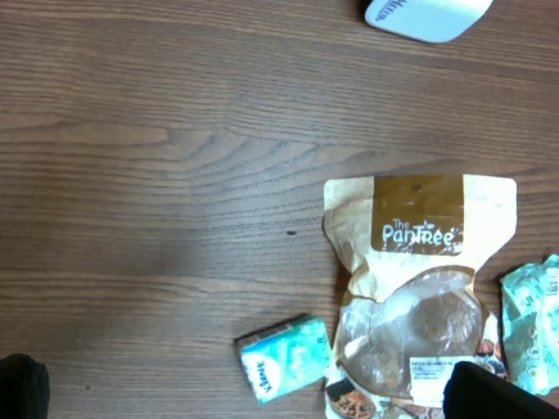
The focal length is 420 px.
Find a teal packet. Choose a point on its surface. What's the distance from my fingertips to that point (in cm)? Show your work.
Where the fingertips would meet: pixel (239, 380), depth ~ 9.5 cm
Teal packet: pixel (541, 341), depth ~ 39.0 cm
Forward = object depth - fingertip depth = 39.0 - 9.5 = 29.5 cm
Right of the fingertips ~ 28.3 cm
Down from the fingertips ~ 6.9 cm
Straight-line distance = sqrt(forward**2 + right**2 + down**2) = sqrt(29.5**2 + 28.3**2 + 6.9**2) = 41.5 cm
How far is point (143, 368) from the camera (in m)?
0.357
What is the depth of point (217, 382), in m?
0.369
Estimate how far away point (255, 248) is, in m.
0.367
